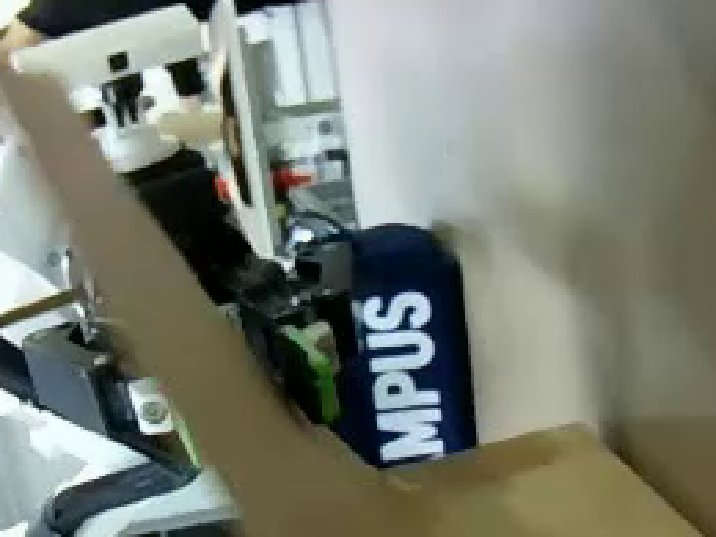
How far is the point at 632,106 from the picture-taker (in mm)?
307

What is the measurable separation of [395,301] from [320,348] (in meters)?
0.171

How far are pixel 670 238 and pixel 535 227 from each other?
128 millimetres

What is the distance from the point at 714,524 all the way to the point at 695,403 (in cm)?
3.9

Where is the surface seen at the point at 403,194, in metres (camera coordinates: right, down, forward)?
(0.031, -0.052, 0.692)

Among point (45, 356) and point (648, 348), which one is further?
point (45, 356)

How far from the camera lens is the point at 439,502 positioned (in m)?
0.336

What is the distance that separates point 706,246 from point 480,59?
207 millimetres

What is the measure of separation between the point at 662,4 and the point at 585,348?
0.511 ft

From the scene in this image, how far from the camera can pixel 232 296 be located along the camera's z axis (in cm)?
37.9

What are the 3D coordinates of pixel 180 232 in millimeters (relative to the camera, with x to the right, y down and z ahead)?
(-71, -15, 393)

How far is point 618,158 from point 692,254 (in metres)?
0.053

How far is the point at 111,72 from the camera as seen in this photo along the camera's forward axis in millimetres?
381

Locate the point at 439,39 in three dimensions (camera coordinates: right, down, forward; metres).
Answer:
(0.042, -0.122, 0.520)

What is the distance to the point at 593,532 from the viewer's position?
305 millimetres

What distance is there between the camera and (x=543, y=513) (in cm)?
32.2

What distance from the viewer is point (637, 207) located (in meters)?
0.318

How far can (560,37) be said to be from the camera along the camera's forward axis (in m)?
0.356

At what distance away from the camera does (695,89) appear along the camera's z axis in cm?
26.4
